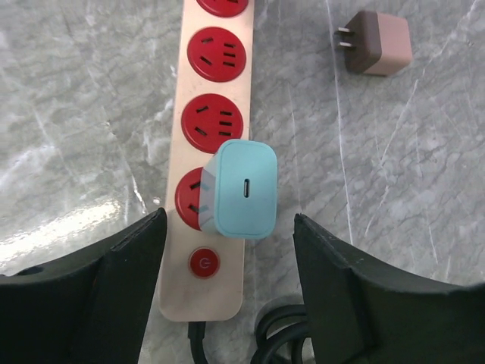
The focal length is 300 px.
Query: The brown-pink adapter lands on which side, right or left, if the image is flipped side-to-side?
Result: left
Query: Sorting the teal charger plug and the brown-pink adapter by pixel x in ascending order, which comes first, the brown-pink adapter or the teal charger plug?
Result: the teal charger plug
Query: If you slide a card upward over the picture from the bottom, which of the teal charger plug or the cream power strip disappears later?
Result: the teal charger plug
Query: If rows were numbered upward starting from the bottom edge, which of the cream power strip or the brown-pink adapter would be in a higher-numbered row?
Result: the brown-pink adapter
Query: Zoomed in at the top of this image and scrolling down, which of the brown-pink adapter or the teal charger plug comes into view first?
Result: the brown-pink adapter
